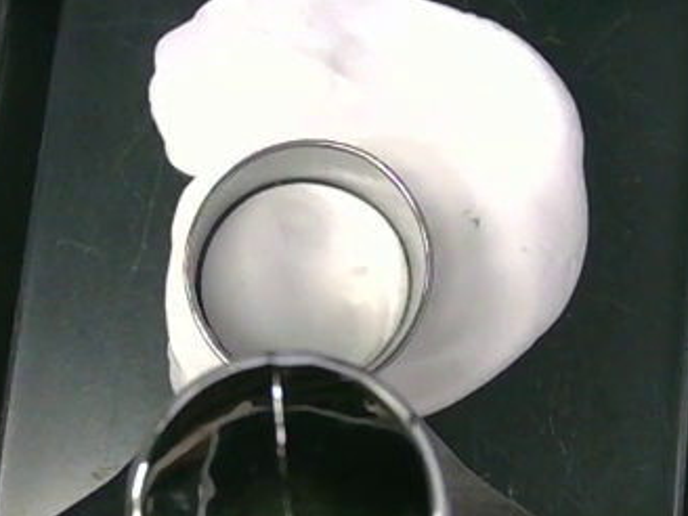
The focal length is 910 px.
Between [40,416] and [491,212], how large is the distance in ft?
0.493

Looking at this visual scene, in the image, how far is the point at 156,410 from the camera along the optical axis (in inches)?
10.76

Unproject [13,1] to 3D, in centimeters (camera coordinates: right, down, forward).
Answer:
(-10.1, -7.8, 27.6)

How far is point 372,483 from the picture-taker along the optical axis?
0.270ft

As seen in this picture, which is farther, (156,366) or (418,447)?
(156,366)

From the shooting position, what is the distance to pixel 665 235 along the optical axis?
0.978 ft

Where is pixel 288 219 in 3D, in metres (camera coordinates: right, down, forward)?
(-0.018, -0.012, 0.281)

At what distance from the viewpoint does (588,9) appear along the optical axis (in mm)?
310

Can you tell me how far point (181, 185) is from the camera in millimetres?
286

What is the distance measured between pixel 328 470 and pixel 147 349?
20.3 centimetres

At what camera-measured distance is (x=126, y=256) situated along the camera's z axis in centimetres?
28.1

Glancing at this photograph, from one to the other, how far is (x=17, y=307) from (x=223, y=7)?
11.5cm

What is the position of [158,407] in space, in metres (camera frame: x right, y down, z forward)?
(-0.057, 0.046, 0.273)

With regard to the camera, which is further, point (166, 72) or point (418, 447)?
point (166, 72)

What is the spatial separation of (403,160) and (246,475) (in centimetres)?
21.0

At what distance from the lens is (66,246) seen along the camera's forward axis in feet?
0.918

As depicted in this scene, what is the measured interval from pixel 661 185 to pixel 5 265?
20.9 cm

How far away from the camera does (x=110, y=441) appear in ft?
0.888

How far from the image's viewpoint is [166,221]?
0.284m

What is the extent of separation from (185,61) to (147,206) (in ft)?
0.157
